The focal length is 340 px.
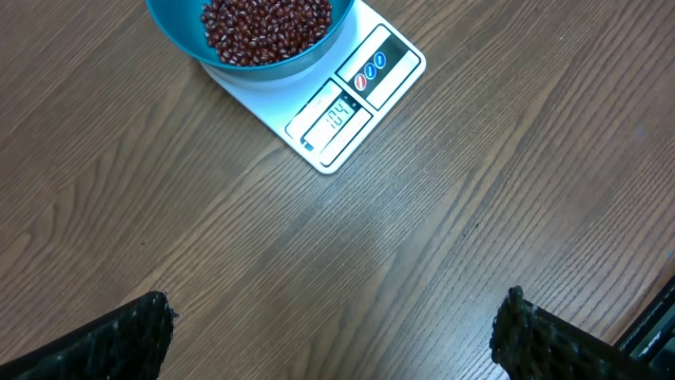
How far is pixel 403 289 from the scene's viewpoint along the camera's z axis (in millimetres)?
325

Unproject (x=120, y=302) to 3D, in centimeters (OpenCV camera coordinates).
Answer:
(-21.3, 10.8, 33.1)

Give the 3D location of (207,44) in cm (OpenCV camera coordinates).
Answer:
(-11.8, -13.0, 30.3)

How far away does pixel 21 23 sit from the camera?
0.363m

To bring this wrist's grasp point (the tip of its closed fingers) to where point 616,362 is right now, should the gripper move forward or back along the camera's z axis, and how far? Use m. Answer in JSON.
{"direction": "back", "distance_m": 0.036}

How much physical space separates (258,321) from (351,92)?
235mm

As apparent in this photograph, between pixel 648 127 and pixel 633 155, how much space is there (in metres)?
0.033

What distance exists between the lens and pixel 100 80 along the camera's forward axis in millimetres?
354

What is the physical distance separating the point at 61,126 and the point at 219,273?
0.744 ft

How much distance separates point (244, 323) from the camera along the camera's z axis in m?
0.326

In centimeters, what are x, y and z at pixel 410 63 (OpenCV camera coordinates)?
(6.9, -12.3, 32.9)

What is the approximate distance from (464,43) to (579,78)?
120 millimetres

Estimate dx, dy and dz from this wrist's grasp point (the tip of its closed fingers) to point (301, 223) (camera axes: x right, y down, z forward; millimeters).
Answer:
(-36, -3, 238)

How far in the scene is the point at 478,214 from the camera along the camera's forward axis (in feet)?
1.083

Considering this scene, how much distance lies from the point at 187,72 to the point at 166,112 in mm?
47

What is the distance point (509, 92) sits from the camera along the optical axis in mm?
341

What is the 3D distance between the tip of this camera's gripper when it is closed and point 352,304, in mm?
242

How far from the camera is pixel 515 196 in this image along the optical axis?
0.331m

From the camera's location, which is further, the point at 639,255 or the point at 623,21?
the point at 623,21

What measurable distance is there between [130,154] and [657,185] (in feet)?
1.712

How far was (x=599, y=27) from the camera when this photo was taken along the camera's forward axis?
1.132 ft

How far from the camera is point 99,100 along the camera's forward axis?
1.155ft

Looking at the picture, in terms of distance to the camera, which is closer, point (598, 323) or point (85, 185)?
point (598, 323)

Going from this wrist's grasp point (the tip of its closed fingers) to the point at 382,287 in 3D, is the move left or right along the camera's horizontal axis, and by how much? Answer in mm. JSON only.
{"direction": "right", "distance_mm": 42}
